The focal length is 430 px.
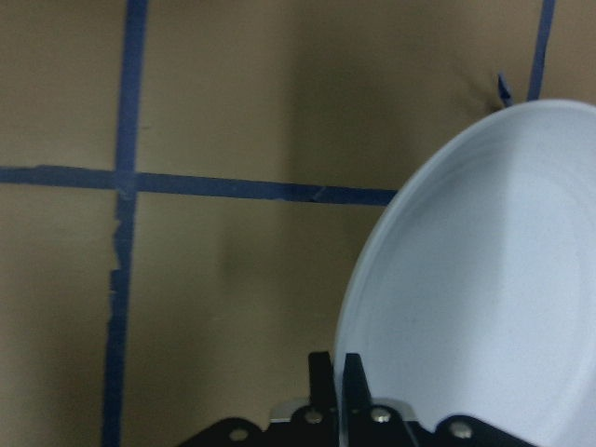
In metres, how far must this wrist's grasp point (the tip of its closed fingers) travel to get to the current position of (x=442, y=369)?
0.066

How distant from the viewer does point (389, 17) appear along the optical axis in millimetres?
247

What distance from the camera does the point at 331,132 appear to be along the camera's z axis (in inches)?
9.74

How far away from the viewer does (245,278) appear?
0.807 ft

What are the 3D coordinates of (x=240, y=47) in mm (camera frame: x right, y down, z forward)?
(-32, -94, 228)

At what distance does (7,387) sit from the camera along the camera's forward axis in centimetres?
22.0

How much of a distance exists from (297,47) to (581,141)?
14.7 cm

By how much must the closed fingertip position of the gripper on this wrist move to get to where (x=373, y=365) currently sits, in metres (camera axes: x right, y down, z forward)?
(0.019, 0.003, 0.027)

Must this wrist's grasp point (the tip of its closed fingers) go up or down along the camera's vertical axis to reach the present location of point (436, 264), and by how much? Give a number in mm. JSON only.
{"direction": "up", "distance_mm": 40}

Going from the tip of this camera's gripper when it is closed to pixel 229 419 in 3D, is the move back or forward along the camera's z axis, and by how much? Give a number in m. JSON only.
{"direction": "back", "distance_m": 0.052}

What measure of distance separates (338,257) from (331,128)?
0.076 m

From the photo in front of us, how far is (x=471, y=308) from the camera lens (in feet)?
0.655

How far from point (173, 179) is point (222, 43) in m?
0.075

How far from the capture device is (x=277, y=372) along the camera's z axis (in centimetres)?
25.9

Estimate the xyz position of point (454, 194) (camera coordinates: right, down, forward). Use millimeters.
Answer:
(67, -14, 188)

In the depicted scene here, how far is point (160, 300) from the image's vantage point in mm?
235

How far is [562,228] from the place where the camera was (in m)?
0.206

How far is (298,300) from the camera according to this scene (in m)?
0.257

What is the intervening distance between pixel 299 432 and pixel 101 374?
0.168 metres

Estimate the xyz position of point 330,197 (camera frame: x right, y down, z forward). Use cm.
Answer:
(1.7, -1.6, 25.3)

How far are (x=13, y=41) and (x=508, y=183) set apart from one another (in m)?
0.238

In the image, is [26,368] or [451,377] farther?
[26,368]

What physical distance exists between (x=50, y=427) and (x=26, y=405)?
0.058 feet
